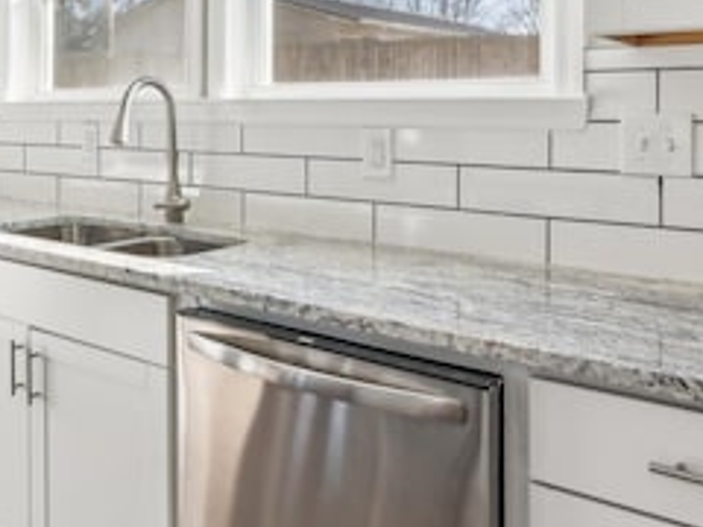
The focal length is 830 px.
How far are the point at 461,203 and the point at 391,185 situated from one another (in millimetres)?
180

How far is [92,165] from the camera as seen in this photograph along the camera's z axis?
2.65 meters

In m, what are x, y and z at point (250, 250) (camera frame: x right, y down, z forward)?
(-0.25, -0.04, 2.01)

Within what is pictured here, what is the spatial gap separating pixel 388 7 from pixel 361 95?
0.80ft

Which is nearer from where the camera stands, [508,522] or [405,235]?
[508,522]

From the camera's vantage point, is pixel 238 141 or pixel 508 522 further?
pixel 238 141

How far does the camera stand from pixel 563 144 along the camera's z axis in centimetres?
191

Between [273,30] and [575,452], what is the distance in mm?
1467

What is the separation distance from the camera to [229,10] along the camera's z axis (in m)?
2.31

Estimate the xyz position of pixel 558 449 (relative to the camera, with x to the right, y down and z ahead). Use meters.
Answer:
(0.28, 0.25, 1.37)

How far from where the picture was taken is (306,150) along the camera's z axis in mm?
2231

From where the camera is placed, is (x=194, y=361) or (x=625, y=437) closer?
(x=625, y=437)

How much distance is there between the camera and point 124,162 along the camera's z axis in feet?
8.43

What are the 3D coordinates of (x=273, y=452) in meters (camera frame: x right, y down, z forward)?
(-0.15, 0.33, 1.58)

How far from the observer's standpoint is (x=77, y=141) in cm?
268

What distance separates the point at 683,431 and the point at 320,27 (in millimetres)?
1414

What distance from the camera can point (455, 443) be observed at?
4.58ft

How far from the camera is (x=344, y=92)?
2255 mm

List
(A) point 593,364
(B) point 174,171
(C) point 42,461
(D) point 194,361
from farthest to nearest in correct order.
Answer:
(B) point 174,171
(C) point 42,461
(D) point 194,361
(A) point 593,364

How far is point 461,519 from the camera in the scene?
4.65ft

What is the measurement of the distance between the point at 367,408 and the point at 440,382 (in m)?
0.14

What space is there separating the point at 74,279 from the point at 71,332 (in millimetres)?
123

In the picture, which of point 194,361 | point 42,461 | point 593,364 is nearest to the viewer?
point 593,364
